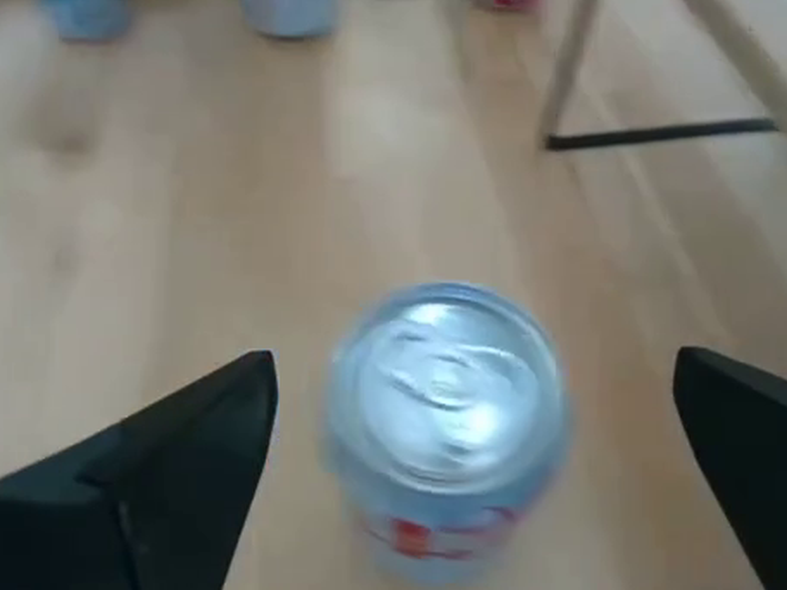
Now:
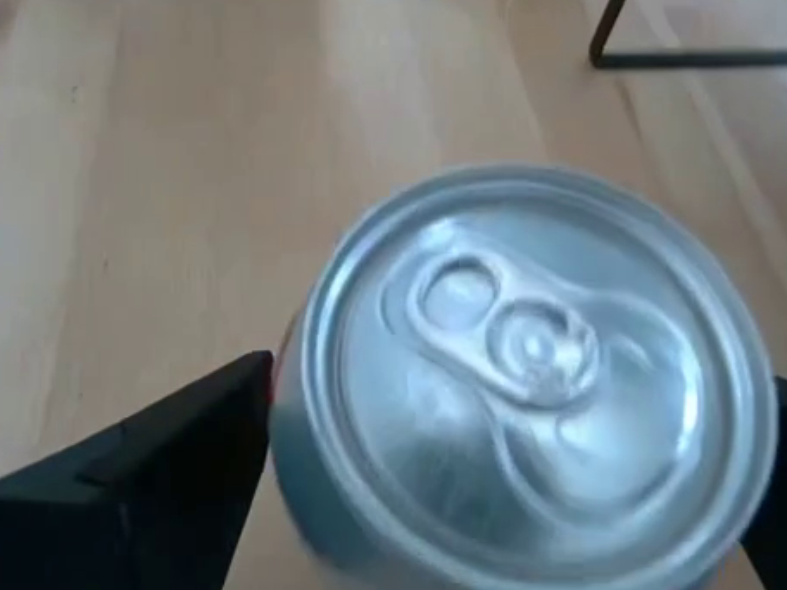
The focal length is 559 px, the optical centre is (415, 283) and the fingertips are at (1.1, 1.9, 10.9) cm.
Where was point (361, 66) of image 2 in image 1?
[360, 164]
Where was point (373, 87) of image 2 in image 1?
[371, 180]
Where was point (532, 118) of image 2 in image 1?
[496, 194]
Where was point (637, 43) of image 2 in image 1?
[585, 125]
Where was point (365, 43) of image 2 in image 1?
[362, 145]
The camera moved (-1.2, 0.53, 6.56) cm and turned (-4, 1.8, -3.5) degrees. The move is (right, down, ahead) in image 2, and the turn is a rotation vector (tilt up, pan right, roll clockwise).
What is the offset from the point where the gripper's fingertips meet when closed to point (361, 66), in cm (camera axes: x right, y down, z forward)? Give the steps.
Same point in image 1: (360, 164)
Lens distortion: small
Corrected for the turn = (360, 164) rotated by (4, -1.8, 3.5) degrees = (350, 118)
Disparity in y = 118 − 66 = 52 px
Pixels from centre = 118 − 283 = -165 px
Depth = (focal length × move down − pixels from centre × move ahead) ÷ disparity = (559 × 0.53 − (-165) × 6.56) ÷ 52 = (296.27 − (-1082.4)) ÷ 52 = 1378.67 ÷ 52 = 26.5 cm
Right of the camera = (x − centre x) × depth ÷ focal length = (361 − 415) × 26.5 ÷ 559 = -2.6 cm
Down from the camera = (y − centre y) × depth ÷ focal length = (66 − 283) × 26.5 ÷ 559 = -10.3 cm
Offset = (right, down, depth) − fingertips = (-2.6, -10.3, 26.5) − (1.1, 1.9, 10.9) = (-3.7, -12.2, 15.6) cm
Would closing now pinch that exact spot? no
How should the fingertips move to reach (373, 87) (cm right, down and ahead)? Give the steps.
Same point in image 1: (371, 180)
Lens distortion: small
Corrected for the turn = (371, 180) rotated by (4, -1.8, 3.5) degrees = (360, 136)
Disparity in y = 136 − 87 = 49 px
Pixels from centre = 136 − 283 = -147 px
Depth = (focal length × move down − pixels from centre × move ahead) ÷ disparity = (559 × 0.53 − (-147) × 6.56) ÷ 49 = (296.27 − (-964.32)) ÷ 49 = 1260.59 ÷ 49 = 25.7 cm
Right of the camera = (x − centre x) × depth ÷ focal length = (373 − 415) × 25.7 ÷ 559 = -1.9 cm
Down from the camera = (y − centre y) × depth ÷ focal length = (87 − 283) × 25.7 ÷ 559 = -9.0 cm
Offset = (right, down, depth) − fingertips = (-1.9, -9.0, 25.7) − (1.1, 1.9, 10.9) = (-3.0, -10.9, 14.8) cm
Would closing now pinch that exact spot? no
